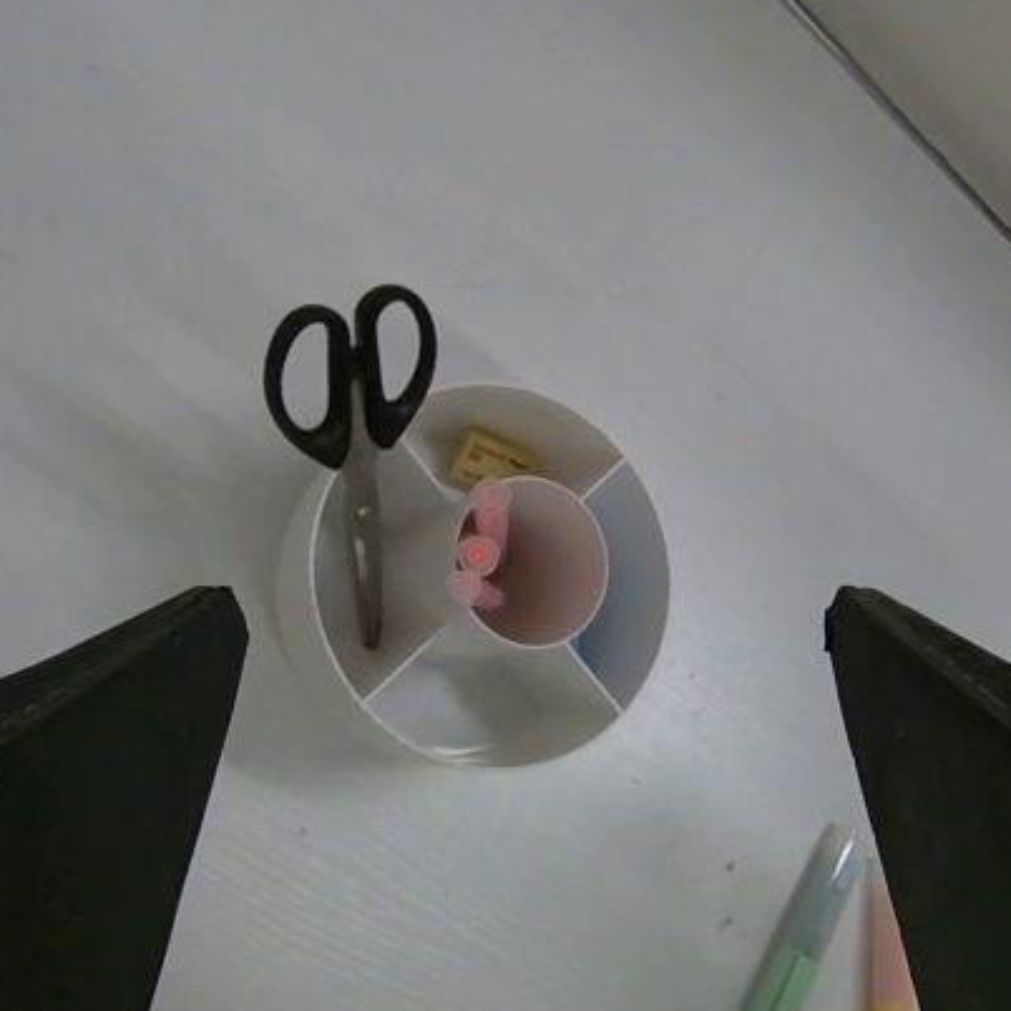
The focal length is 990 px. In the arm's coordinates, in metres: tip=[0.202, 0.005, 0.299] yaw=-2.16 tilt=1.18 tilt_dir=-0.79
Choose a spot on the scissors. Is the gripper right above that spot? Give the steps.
Scissors: pixel (360, 423)
Going straight down, the gripper lands at: (240, 693)
Offset right in the picture ≈ 0.018 m
Offset up in the picture ≈ 0.088 m
Picture right, in the arm's axes = (cos(yaw), sin(yaw)) = (cos(-2.16), sin(-2.16)) = (-0.556, -0.831)
Picture up, in the arm's axes = (-sin(yaw), cos(yaw)) = (0.831, -0.556)
Move = offset right × picture right + offset up × picture up = 0.018 × (-0.556, -0.831) + 0.088 × (0.831, -0.556) = (0.063, -0.064) m
Target = tip + move = (0.202, 0.005) + (0.063, -0.064) = (0.265, -0.059) m
Distance to move = √(0.063² + (-0.064)²) = 0.090 m
Lined up (within 0.02 m)? 0.090 ≥ 0.02, so no
